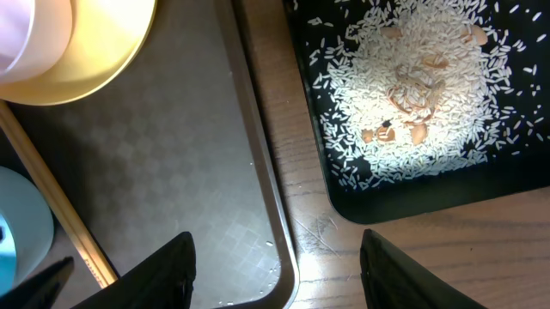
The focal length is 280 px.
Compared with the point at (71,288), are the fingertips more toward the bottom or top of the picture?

The fingertips are closer to the top edge than the point at (71,288).

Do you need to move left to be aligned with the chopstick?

Yes.

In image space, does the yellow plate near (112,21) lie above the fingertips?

Yes.

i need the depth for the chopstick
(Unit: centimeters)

The camera is 24.0 centimetres from the chopstick.

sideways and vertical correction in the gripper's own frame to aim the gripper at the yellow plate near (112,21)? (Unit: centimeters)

Go 12.0 centimetres left and 7.5 centimetres up.

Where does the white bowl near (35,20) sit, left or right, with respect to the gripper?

Looks like left.

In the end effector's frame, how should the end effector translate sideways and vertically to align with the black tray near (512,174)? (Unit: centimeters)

It's 17.4 centimetres right and 2.7 centimetres down.

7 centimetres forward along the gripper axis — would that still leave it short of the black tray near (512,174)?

Yes.

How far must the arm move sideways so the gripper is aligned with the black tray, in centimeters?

Roughly 17.4 centimetres right.

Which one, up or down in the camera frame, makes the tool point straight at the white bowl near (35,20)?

Up, toward the white bowl near (35,20).

